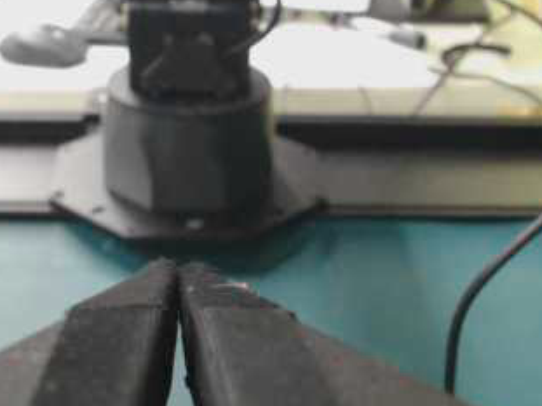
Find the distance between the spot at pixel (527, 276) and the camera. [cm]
Approximately 65.9 centimeters.

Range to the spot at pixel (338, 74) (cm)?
I'd say 104.3 centimeters.

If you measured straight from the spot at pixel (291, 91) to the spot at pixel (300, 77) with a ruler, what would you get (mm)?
About 27 millimeters apart.

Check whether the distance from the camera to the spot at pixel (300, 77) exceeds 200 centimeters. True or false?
false

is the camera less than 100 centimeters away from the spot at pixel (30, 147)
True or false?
true

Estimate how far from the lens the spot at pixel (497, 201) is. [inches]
That's 28.8 inches.

